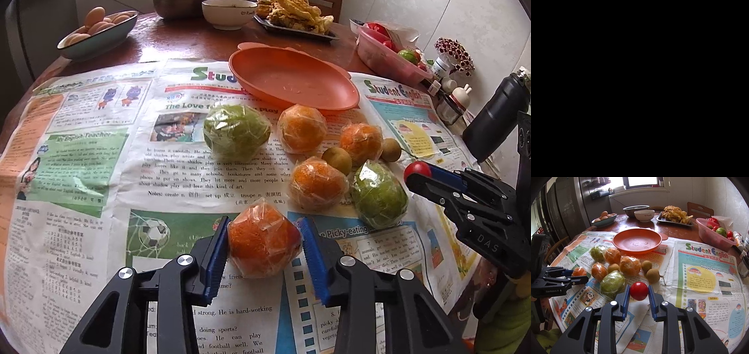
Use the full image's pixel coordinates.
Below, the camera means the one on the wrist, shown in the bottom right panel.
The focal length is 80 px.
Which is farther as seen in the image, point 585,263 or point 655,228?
point 655,228

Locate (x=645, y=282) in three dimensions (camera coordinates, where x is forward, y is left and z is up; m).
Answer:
(0.162, -0.013, -0.031)

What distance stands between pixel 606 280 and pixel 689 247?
23.9 cm

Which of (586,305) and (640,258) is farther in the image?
(640,258)

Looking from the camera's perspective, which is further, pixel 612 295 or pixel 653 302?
pixel 612 295

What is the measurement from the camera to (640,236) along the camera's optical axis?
0.279 metres

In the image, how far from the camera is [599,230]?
421 mm

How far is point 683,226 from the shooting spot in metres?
0.347

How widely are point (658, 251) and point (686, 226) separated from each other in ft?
0.914

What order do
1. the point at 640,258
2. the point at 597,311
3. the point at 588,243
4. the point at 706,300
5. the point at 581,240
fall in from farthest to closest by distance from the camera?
1. the point at 581,240
2. the point at 588,243
3. the point at 640,258
4. the point at 706,300
5. the point at 597,311

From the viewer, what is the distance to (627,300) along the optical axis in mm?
90

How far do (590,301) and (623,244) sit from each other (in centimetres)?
19.0

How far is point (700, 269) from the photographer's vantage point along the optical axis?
0.164m

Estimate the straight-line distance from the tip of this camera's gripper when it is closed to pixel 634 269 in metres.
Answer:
0.040

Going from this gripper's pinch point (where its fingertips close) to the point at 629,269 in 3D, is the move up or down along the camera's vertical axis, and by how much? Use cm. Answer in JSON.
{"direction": "up", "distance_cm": 3.1}

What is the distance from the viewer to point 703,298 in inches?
4.70

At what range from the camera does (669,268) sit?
0.178 m

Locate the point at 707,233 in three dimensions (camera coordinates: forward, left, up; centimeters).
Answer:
(20.0, -23.8, 11.5)

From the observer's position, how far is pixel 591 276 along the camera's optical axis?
187mm

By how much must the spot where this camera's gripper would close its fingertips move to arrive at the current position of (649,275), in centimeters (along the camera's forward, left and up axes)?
(2.2, -1.8, 2.2)

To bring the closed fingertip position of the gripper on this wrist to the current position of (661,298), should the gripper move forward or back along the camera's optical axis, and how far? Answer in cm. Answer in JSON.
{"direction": "back", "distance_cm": 4.2}

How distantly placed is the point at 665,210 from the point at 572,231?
117.0 cm

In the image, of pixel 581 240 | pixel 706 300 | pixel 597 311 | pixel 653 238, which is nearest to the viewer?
pixel 597 311

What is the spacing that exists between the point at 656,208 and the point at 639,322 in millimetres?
1299

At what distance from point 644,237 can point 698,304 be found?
0.824 feet

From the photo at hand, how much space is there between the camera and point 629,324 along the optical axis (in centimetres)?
10.9

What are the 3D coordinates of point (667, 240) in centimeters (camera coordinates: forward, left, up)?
(25.3, -9.4, 8.7)
